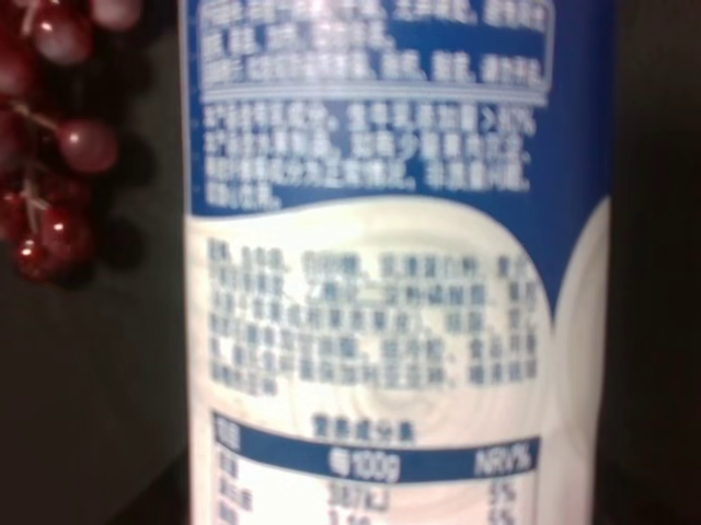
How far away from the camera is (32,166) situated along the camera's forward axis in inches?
8.36

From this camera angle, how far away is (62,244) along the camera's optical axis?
0.215m

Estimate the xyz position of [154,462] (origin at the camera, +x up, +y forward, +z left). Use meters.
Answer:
(-0.069, 0.235, 0.068)

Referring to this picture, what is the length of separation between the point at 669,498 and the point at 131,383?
183 mm

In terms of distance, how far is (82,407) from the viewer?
0.781 feet

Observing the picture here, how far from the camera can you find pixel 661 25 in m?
0.215

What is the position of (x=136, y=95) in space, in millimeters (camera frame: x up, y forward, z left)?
(59, 229, 73)

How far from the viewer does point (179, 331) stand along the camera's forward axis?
0.233m

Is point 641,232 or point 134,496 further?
point 641,232

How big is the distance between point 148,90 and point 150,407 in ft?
0.364

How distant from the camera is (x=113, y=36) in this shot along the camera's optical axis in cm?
23.1

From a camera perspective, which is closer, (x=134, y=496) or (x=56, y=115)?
(x=134, y=496)

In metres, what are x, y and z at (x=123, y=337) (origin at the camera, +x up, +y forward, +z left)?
(-0.025, 0.235, 0.080)

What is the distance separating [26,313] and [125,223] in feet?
0.161

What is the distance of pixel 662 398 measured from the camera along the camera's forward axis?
220 mm

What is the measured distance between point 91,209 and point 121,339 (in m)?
0.047

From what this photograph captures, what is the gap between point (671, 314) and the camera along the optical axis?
218 mm

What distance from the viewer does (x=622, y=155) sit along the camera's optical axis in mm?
218

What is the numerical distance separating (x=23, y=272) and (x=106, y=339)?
0.035 metres

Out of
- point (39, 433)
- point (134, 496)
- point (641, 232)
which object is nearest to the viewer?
point (134, 496)

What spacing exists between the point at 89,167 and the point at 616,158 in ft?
0.568

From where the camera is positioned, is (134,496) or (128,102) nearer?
(134,496)

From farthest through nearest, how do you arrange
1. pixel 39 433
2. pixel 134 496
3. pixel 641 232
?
pixel 39 433 → pixel 641 232 → pixel 134 496
